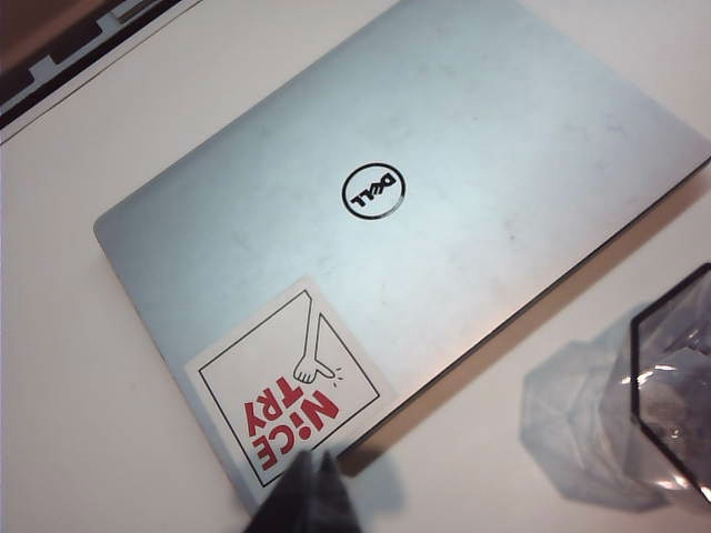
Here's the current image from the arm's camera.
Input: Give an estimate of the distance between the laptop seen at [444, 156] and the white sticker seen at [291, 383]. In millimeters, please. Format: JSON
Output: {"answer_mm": 165}
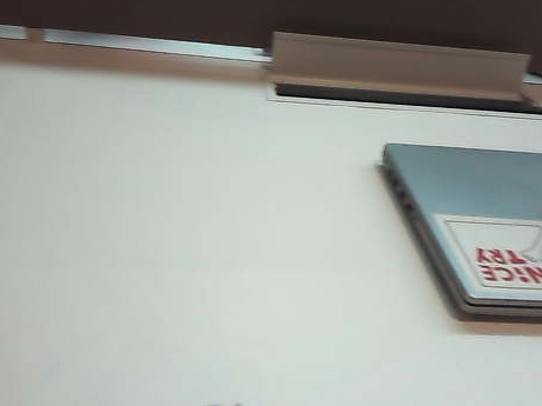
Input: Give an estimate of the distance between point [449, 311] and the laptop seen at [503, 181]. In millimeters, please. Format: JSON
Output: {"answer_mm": 179}
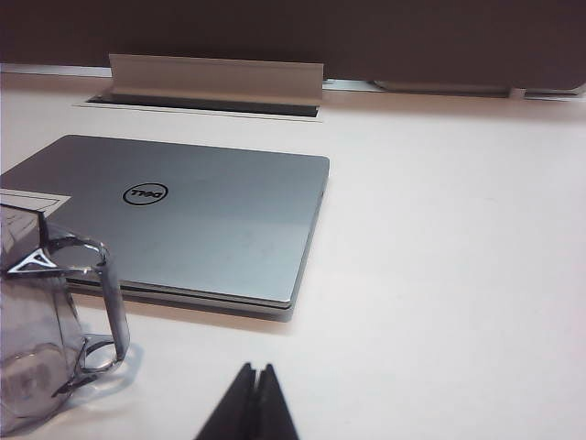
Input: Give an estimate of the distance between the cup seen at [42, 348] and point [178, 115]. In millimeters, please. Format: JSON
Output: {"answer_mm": 467}
